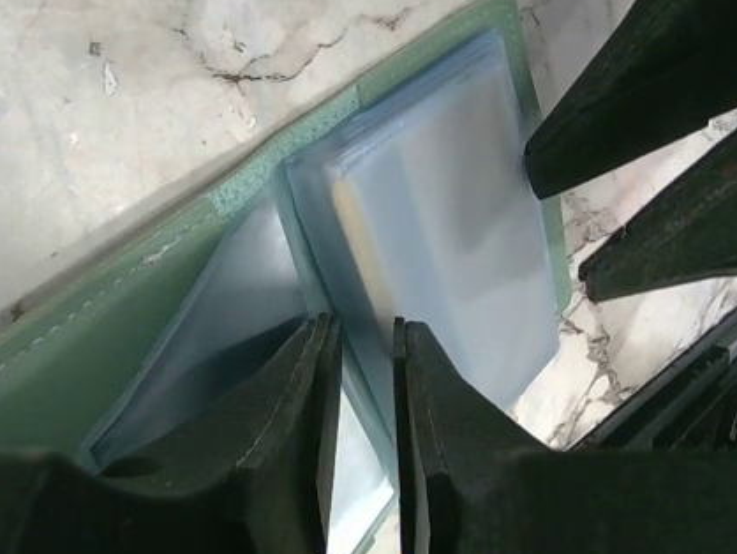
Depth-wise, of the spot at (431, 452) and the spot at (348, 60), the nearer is the spot at (431, 452).
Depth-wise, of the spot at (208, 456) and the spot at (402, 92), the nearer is the spot at (208, 456).
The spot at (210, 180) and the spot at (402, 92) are 5 centimeters apart.
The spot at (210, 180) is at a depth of 13 centimeters.
